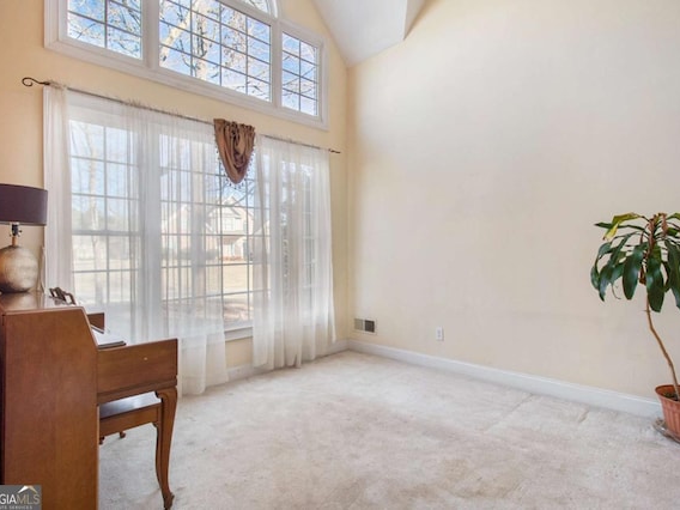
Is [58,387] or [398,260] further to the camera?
[398,260]

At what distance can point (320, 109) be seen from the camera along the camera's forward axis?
4499mm

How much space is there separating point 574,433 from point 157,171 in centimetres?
361

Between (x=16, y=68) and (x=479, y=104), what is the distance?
11.8 ft

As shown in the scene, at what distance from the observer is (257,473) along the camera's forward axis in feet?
7.06

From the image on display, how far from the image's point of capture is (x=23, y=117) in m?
2.58

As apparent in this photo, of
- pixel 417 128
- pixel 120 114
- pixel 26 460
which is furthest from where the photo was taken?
pixel 417 128

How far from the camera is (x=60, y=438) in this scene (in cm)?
159

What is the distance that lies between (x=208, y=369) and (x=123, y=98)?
7.62 ft

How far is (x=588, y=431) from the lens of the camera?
258 centimetres

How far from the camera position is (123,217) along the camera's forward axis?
2.96 m

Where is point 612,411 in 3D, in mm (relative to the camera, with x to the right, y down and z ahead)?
(2083, 1194, 2891)

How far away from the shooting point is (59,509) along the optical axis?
1.59m

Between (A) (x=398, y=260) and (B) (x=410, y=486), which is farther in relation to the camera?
(A) (x=398, y=260)

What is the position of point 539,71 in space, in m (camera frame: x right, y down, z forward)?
(1.72, -1.58, 3.27)

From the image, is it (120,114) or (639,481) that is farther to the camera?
(120,114)

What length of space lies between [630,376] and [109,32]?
4724 mm

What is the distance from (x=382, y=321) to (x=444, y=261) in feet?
3.50

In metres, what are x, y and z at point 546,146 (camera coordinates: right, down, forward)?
(1.76, -0.92, 3.24)

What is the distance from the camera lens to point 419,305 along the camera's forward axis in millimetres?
4132

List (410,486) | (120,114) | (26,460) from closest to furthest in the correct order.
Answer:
(26,460) < (410,486) < (120,114)

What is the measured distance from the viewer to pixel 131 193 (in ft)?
9.81

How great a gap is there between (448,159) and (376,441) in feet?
8.89
